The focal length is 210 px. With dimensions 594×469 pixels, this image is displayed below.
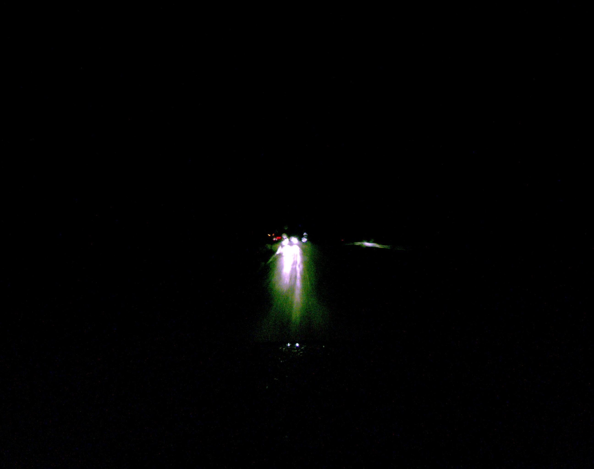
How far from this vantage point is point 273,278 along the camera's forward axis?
27.0ft

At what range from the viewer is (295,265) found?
1149 cm

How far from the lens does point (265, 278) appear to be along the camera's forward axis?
326 inches

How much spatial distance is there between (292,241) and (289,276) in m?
28.3

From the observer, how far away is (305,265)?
11356 millimetres

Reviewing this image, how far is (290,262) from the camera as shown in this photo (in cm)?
1288

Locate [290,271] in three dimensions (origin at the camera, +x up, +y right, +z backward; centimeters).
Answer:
(-161, -35, -988)

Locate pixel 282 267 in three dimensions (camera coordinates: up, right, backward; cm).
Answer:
(-162, -84, -1101)

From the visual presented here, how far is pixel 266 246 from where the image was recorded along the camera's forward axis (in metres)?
22.8

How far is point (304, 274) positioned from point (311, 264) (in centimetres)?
262

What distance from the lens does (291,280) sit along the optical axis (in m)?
7.69

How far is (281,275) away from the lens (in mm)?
8764

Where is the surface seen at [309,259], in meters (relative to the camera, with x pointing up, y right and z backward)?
(-1.51, 0.75, -13.83)

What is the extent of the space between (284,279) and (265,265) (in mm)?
3396

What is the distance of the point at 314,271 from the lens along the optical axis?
31.5 ft
